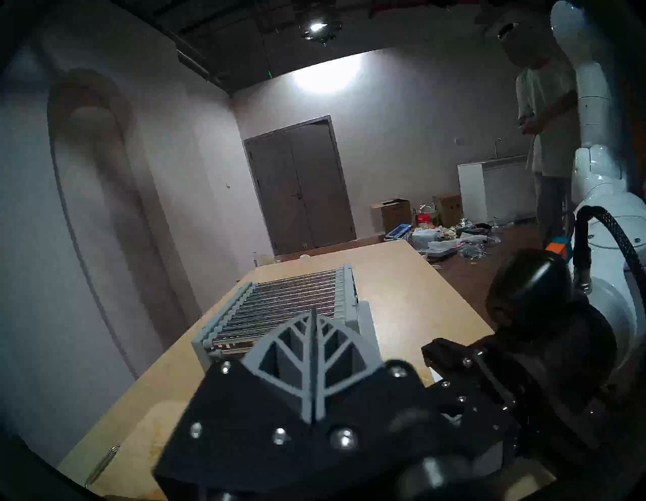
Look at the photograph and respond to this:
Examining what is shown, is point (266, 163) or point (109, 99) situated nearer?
point (109, 99)

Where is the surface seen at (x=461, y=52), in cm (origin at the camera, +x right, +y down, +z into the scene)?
(239.1, -323.3, 335.5)

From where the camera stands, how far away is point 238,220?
355.6 centimetres

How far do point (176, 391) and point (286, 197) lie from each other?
4.196 m

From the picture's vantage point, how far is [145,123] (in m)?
1.737

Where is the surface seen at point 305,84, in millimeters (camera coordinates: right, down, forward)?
(-186, -2755, 3890)

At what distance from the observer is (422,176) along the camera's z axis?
396.4 cm

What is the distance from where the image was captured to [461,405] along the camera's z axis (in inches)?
4.45

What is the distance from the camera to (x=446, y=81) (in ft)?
11.576

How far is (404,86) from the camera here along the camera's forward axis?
11.996 ft

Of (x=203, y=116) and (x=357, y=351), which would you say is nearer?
(x=357, y=351)

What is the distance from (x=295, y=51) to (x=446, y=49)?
2598 mm

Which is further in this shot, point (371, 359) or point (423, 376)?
point (423, 376)

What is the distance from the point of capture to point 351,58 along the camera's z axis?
12.057 ft

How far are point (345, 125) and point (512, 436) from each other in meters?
4.433

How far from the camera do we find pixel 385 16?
370.3 centimetres

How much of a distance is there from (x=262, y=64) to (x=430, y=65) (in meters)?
2.948

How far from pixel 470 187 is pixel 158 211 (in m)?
3.874

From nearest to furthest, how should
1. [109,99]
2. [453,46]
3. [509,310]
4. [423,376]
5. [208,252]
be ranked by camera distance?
1. [509,310]
2. [423,376]
3. [109,99]
4. [208,252]
5. [453,46]

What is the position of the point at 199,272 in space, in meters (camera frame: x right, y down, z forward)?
(-1.023, 0.207, 2.099)

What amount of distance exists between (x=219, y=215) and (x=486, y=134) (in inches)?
168.27

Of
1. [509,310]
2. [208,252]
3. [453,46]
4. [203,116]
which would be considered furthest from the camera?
[453,46]

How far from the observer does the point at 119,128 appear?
65.65 inches
